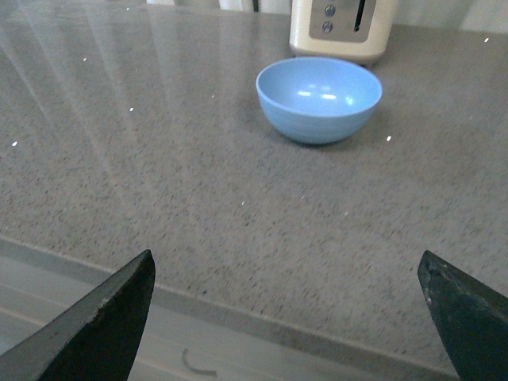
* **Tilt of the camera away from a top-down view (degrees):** 46 degrees
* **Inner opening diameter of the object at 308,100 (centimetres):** 12.8 cm
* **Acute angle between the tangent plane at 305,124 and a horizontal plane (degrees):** 72 degrees
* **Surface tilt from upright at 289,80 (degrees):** 22 degrees
